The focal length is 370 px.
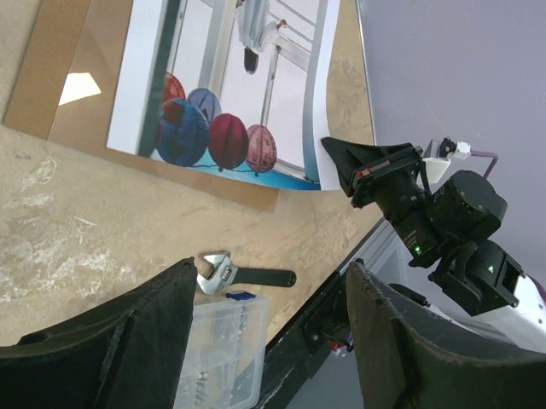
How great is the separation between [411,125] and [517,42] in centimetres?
22.0

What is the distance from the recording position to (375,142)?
2.333 feet

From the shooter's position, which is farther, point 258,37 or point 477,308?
point 258,37

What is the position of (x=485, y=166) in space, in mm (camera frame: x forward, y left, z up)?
(657, -396, 70)

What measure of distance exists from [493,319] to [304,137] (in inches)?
13.06

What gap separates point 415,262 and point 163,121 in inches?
12.83

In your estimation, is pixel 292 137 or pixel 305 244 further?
pixel 305 244

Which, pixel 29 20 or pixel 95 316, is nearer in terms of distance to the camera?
pixel 95 316

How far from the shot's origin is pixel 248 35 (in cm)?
43.2

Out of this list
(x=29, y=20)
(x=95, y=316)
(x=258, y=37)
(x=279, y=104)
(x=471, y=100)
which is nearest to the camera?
(x=95, y=316)

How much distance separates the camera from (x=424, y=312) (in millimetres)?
90

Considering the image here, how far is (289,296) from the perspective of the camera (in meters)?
0.546

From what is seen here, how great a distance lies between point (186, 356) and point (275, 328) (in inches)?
7.39

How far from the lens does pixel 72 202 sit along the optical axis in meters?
0.311

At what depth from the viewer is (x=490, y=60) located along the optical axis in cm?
57.9

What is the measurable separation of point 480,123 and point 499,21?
16.3 centimetres

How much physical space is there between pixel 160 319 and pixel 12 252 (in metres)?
0.241

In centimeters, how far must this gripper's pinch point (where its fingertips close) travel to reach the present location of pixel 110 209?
23.7

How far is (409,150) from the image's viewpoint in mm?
470

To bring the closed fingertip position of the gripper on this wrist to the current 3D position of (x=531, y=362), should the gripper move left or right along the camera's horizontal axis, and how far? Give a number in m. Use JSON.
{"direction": "right", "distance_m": 0.030}

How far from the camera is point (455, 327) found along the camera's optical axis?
80 millimetres

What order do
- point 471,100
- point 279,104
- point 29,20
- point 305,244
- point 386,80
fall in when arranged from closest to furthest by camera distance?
point 29,20 → point 279,104 → point 305,244 → point 471,100 → point 386,80

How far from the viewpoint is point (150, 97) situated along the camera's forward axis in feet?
1.148

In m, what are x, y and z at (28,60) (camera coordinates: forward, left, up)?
(0.276, 0.179, 0.106)

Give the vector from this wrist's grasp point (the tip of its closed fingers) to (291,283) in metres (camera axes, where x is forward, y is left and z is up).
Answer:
(0.387, -0.028, -0.090)

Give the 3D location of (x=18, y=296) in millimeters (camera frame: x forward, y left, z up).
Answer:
(288, 195, -71)

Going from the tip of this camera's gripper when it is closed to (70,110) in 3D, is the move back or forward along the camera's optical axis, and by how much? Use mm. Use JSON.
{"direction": "forward", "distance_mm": 152}
